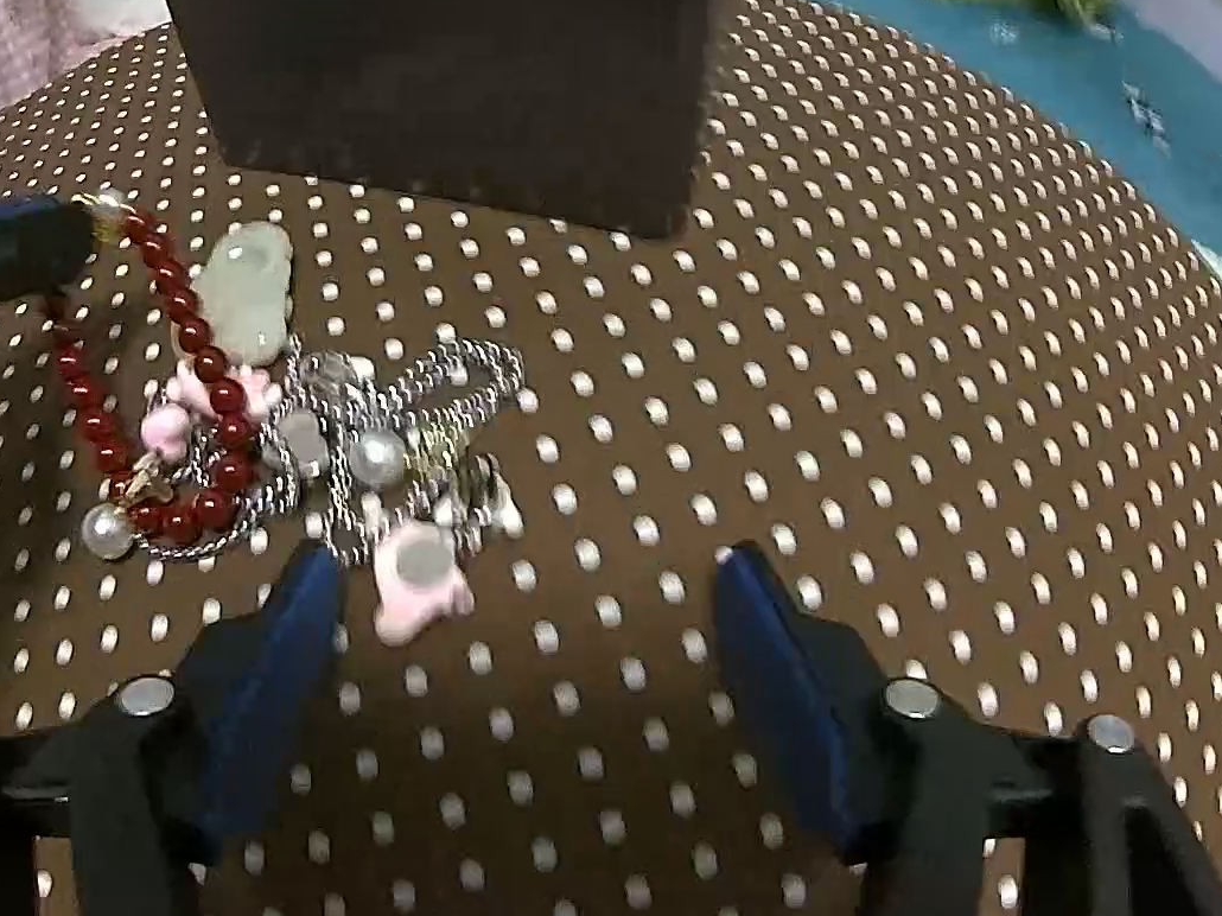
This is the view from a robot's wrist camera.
Operator: Out of the pink charm located at (415,589) and the grey metal tin located at (457,72), which is closer in? Use a full sentence.
Robot: Of the pink charm located at (415,589) and the grey metal tin located at (457,72), the lower depth value goes to the pink charm.
Operator: Measure the width of the pink charm located at (415,589) from the image. Use a full sentence.
Robot: A grasp on the pink charm located at (415,589) requires a jaw opening of about 1.5 centimetres.
Operator: I'd like to know the distance between the pale jade pendant located at (255,298) and the pink charm located at (415,589). Use a full sentence.
Robot: From the pale jade pendant located at (255,298) to the pink charm located at (415,589) it is 8.1 centimetres.
